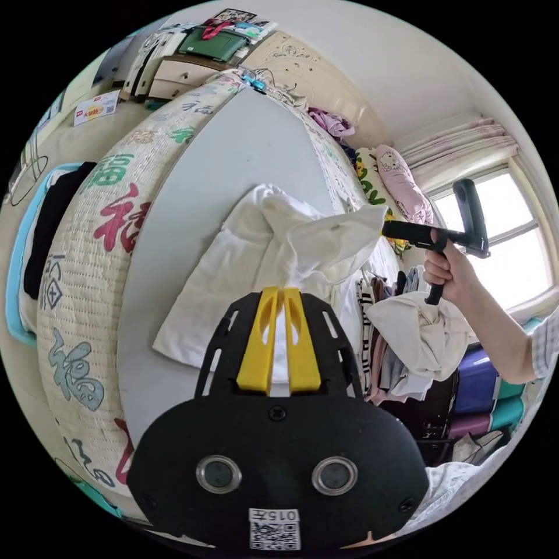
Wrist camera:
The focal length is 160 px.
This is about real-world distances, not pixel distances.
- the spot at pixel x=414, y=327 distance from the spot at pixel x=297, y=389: 0.477 meters
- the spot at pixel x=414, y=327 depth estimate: 0.360 meters
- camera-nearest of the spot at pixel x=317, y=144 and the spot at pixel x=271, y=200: the spot at pixel x=271, y=200
